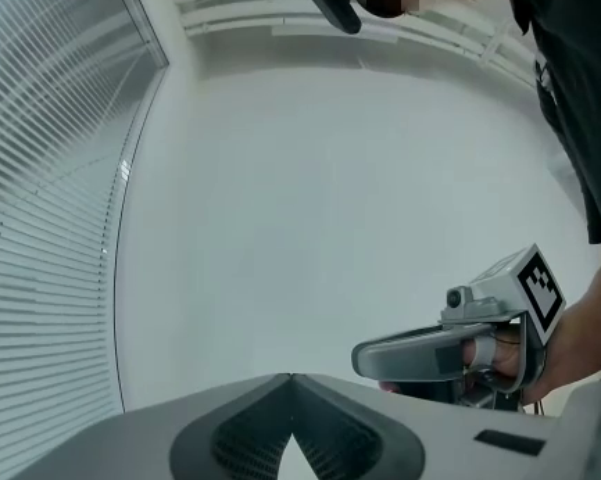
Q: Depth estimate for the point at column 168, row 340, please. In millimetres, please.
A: The camera is 599 millimetres from the point at column 168, row 340.
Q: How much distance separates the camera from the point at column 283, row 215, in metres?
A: The camera is 0.857 metres from the point at column 283, row 215.
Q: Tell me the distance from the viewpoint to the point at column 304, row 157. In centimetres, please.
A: 94.4 centimetres.
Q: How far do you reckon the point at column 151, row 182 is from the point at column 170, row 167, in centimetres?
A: Best guess: 16.0 centimetres.
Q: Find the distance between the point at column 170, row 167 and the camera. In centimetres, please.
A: I'd say 83.9 centimetres.
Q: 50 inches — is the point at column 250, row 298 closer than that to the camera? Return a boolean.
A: true
